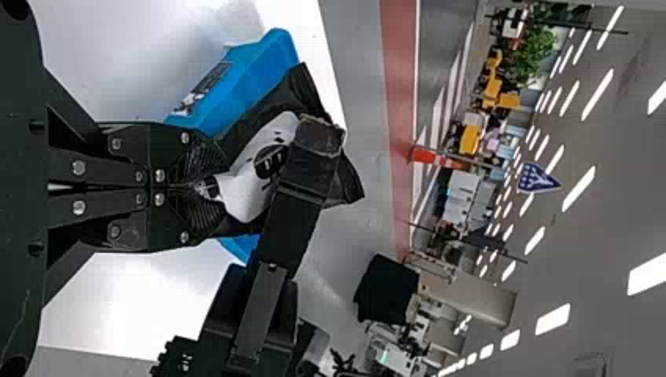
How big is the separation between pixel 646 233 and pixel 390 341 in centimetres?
404.1

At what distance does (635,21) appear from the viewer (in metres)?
5.325

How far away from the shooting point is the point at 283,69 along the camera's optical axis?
0.455 m

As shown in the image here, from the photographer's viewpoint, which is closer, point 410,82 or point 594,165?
point 410,82

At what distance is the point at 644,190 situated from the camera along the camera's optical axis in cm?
350.8

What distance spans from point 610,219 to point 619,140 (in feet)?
3.977

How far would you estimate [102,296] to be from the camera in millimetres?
375

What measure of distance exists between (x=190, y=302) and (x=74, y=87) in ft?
1.101

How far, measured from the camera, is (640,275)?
3.073 meters

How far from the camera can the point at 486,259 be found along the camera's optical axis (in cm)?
763.8

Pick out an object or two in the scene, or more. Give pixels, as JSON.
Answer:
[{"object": "black packet", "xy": [259, 168]}]

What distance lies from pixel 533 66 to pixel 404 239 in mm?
5723

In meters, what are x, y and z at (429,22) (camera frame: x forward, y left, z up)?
(3.917, -1.114, 1.910)

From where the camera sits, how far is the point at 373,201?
4132 millimetres

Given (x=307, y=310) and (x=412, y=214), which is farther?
(x=412, y=214)

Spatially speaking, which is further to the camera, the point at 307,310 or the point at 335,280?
the point at 335,280

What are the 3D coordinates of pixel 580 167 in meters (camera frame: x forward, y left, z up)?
(5.337, -3.913, 0.317)

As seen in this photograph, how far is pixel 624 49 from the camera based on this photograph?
210.46 inches
